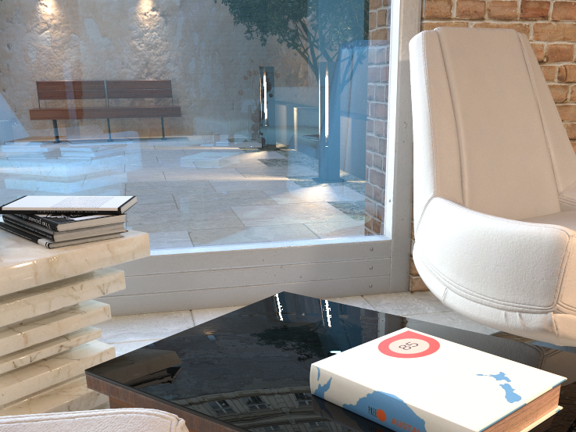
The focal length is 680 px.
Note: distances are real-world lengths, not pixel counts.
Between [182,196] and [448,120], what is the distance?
103 centimetres

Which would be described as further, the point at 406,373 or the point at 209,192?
the point at 209,192

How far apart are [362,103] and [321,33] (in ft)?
0.95

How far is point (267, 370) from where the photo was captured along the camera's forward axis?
123 centimetres

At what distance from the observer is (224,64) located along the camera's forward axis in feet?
8.46

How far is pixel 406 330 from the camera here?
126 centimetres

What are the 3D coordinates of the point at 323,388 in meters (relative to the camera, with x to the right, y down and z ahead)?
(0.06, 0.28, 1.09)

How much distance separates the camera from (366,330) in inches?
55.9

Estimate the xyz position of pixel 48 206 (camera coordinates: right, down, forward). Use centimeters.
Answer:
(-55, -2, 163)

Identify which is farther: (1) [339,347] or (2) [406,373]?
(1) [339,347]

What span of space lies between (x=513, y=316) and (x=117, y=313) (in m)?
1.56

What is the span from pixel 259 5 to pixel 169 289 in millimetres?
1067

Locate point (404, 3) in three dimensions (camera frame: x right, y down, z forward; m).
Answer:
(0.42, -0.75, 2.61)

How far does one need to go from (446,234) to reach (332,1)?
1142mm

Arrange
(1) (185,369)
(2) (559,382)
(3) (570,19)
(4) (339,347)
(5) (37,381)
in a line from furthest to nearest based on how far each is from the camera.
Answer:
1. (3) (570,19)
2. (5) (37,381)
3. (4) (339,347)
4. (1) (185,369)
5. (2) (559,382)

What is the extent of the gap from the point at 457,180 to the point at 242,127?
34.4 inches

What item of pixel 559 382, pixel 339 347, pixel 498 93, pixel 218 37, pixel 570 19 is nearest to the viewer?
pixel 559 382

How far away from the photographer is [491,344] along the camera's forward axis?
4.37 ft

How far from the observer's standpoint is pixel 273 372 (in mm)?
1217

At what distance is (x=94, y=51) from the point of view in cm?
248

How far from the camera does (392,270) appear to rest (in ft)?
9.18

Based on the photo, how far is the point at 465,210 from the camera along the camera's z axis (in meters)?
1.82

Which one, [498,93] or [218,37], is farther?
[218,37]
